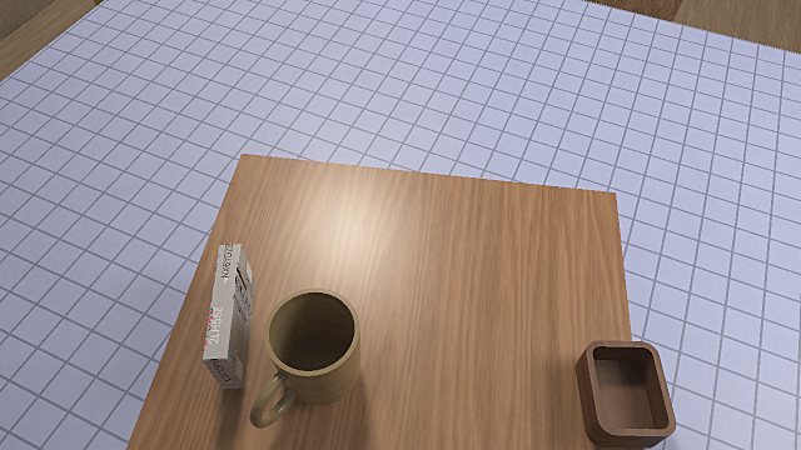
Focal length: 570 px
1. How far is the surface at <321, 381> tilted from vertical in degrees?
around 1 degree
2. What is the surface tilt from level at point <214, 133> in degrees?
around 0 degrees
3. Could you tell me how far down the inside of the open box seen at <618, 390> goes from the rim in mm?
around 30 mm
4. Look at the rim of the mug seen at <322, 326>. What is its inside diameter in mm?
around 67 mm
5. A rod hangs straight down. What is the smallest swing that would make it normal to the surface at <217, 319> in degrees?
around 0 degrees
